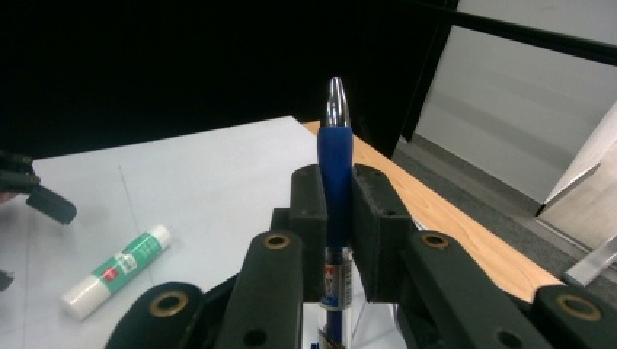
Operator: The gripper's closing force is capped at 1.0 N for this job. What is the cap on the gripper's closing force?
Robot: The closing force is capped at 1.0 N.
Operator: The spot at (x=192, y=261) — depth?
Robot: Its depth is about 31.2 centimetres.
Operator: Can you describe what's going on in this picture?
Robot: Black gripper fingers hold a pen upright over a wooden table partly covered with white paper. A glue stick lies on the paper to the left, and part of another black device shows at the left edge. Behind the table is a dark backdrop, with a pale panel and grey floor to the right.
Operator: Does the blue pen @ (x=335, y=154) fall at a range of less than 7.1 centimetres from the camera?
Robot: no
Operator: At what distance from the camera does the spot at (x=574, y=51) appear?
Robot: Somewhere near 73.0 centimetres.
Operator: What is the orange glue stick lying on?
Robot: It's green and white, and it lies on white paper.
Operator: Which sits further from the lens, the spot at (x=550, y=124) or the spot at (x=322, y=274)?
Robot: The spot at (x=550, y=124) lies farther out.
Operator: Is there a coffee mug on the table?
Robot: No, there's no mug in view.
